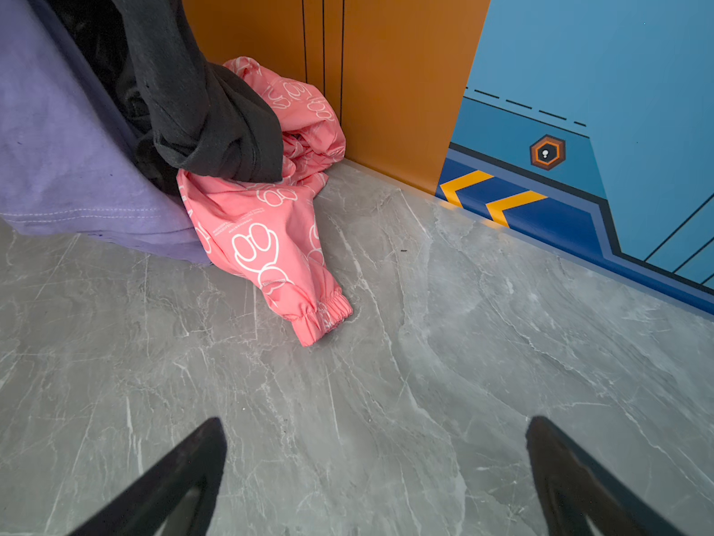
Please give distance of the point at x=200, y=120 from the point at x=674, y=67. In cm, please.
I'd say 47.8 centimeters.

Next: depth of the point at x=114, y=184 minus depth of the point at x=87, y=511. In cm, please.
About 5.5 centimeters.

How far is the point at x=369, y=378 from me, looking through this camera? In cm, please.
31.1 centimeters.

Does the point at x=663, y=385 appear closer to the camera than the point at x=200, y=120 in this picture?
Nope.

